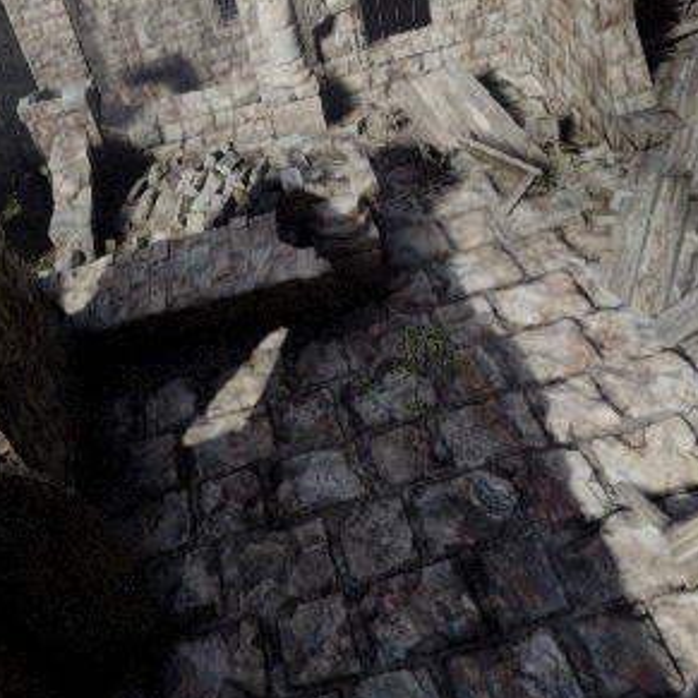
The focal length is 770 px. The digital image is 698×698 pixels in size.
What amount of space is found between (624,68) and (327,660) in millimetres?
10022

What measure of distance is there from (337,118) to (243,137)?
6.77ft

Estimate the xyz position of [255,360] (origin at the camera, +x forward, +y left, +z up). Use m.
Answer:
(11.69, 1.44, -0.10)

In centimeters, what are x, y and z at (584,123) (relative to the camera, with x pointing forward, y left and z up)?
(1404, -433, 425)

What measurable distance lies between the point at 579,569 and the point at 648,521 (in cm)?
94

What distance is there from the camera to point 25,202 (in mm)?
15487

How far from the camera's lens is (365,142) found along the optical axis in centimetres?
1511

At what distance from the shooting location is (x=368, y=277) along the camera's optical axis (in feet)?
38.9

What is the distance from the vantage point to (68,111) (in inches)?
563

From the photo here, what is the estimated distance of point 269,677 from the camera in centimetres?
874

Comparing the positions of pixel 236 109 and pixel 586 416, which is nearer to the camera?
pixel 586 416

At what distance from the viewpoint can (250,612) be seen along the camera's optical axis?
363 inches

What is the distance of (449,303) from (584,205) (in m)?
3.00

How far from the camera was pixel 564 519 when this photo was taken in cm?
939

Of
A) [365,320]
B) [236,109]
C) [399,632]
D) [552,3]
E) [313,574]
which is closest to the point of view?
[399,632]

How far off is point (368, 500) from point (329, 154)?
5.33 metres

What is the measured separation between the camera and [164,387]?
11634 millimetres

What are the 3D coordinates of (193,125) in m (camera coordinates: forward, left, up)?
(15.44, 3.31, 4.74)

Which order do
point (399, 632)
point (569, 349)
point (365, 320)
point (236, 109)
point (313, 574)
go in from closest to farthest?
point (399, 632)
point (313, 574)
point (569, 349)
point (365, 320)
point (236, 109)

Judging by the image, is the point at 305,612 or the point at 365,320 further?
the point at 365,320

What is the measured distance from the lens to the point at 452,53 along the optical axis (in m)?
15.7

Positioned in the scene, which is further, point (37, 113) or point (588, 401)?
point (37, 113)

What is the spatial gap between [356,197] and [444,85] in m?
4.77
